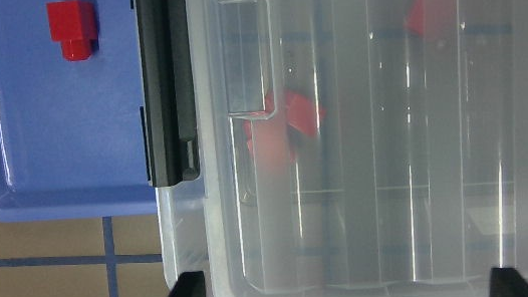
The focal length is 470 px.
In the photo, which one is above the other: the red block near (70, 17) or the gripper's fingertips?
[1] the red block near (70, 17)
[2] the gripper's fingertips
1

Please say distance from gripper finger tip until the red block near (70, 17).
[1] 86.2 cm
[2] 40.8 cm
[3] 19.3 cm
2

